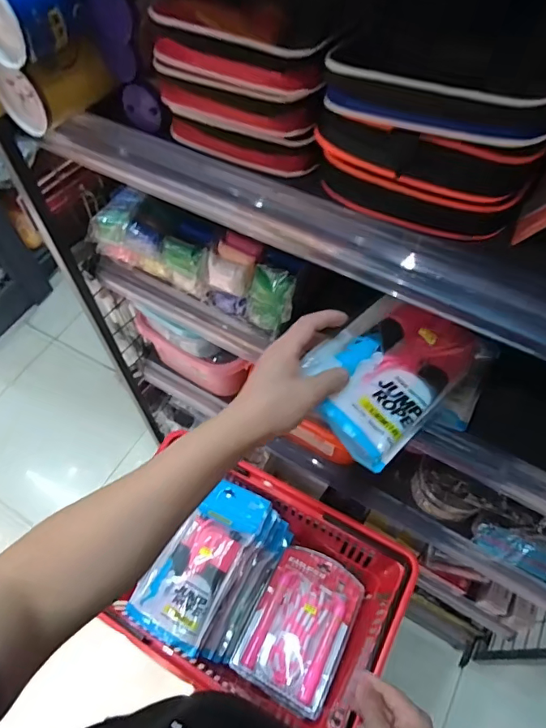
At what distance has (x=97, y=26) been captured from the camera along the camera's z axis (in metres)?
0.409

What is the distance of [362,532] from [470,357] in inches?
14.72

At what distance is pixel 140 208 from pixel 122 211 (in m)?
0.026

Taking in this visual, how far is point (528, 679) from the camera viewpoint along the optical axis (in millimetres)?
1161

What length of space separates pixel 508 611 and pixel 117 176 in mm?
1033

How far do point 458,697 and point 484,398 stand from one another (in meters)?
0.873

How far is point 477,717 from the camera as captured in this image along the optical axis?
1210 mm

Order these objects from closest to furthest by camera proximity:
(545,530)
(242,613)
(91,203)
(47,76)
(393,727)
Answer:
(47,76), (393,727), (545,530), (91,203), (242,613)

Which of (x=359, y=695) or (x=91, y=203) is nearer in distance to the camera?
(x=359, y=695)

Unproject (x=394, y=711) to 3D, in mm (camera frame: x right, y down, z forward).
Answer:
(129, 369, 487)

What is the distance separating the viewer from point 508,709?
1.168 metres

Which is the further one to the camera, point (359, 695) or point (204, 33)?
point (359, 695)

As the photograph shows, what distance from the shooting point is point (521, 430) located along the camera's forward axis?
87.4 cm

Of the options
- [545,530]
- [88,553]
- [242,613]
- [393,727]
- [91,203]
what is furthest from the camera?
[242,613]

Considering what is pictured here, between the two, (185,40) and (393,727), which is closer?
(185,40)

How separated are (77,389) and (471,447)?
1.697m

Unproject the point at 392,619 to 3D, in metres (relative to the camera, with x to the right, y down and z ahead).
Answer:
(0.175, 0.378, 0.682)

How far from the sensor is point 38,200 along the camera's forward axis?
0.606 m

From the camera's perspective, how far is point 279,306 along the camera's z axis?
584 mm

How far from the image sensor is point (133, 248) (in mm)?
642

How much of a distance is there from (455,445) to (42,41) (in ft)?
2.196

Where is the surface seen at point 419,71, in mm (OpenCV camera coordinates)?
(117, -236, 391)

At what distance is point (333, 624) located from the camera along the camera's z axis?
78.3cm
